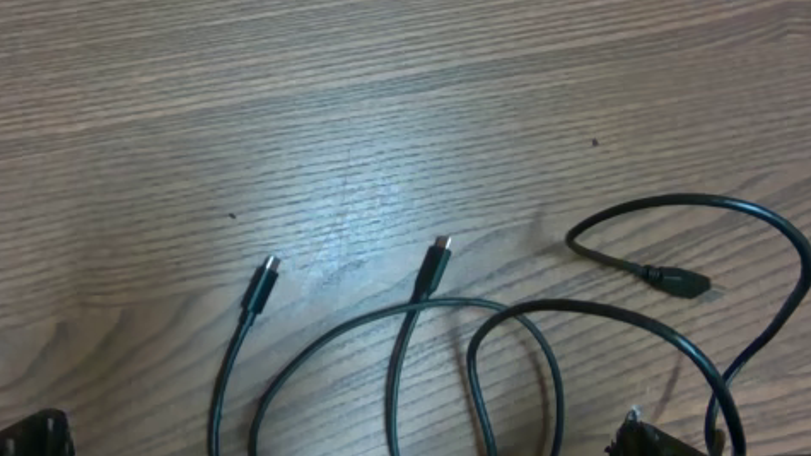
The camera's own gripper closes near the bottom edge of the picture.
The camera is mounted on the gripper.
### Determine how far the end effector tips are from the small plug at 675,280. Report lengths in centimeters. Format: JSON
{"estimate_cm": 28.4}

